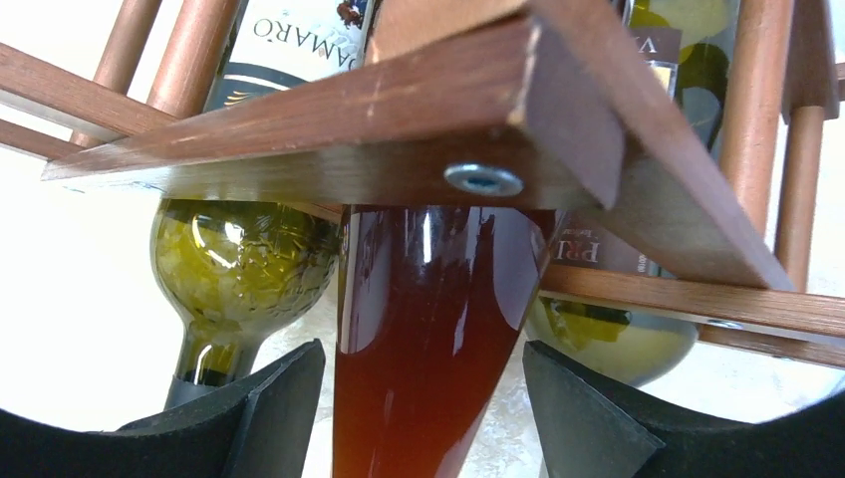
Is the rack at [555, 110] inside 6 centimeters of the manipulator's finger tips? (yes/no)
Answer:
No.
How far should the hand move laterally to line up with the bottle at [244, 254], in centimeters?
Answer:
Looks like 6.7 centimeters left.
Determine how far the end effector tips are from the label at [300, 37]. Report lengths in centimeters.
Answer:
Around 12.3 centimeters, I'd say.
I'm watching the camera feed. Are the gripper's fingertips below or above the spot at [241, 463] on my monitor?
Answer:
The gripper's fingertips appear above the spot at [241, 463] in the image.
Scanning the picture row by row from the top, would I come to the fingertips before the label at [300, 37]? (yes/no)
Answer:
No.
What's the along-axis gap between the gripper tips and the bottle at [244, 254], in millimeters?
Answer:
Around 33 millimeters forward.
